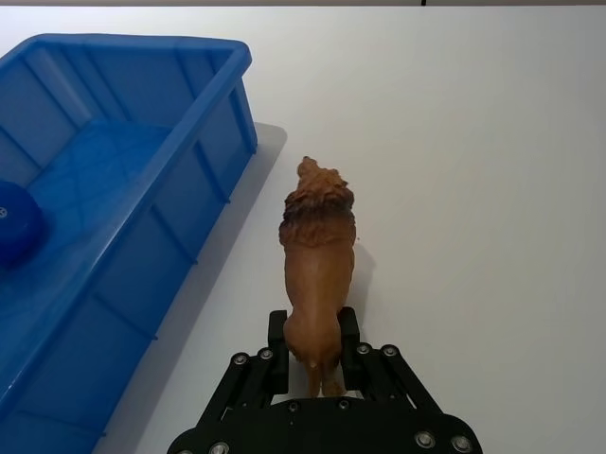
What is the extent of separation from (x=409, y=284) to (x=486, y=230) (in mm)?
58

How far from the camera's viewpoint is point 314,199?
161mm

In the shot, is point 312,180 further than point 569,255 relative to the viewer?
No

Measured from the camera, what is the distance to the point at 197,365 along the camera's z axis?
0.188 m

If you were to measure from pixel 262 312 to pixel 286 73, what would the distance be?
222 millimetres

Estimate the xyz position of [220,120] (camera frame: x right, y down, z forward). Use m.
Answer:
(-0.047, -0.062, 0.216)

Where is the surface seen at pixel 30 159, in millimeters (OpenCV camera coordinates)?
(-199, -50, 271)

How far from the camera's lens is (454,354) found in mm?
177

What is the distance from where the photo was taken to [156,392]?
18.2 cm

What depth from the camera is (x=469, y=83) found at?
29.0 centimetres

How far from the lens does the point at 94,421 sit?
0.165 metres

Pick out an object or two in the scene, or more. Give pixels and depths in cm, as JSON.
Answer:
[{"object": "lion doll", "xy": [316, 256], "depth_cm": 16.1}, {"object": "box", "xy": [142, 43], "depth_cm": 23.9}]

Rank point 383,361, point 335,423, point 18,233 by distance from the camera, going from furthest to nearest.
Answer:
1. point 18,233
2. point 383,361
3. point 335,423

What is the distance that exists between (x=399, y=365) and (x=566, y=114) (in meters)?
0.232

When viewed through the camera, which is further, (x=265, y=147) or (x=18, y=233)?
(x=265, y=147)

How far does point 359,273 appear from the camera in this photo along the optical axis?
0.208m

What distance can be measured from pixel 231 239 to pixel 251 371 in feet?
0.336

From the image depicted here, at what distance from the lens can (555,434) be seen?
15.4 cm
